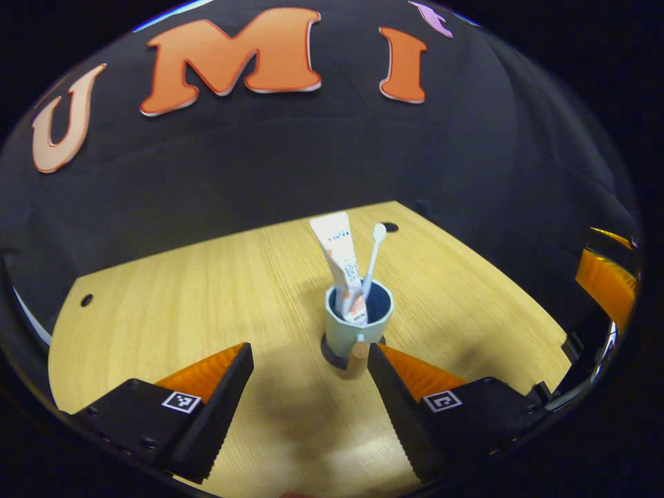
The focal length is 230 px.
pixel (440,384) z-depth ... 8.2 cm
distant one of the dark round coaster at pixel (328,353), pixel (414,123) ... Pixel (414,123)
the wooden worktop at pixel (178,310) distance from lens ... 29.6 cm
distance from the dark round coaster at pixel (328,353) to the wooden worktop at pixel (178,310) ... 26.1 cm
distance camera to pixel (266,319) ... 30.6 cm
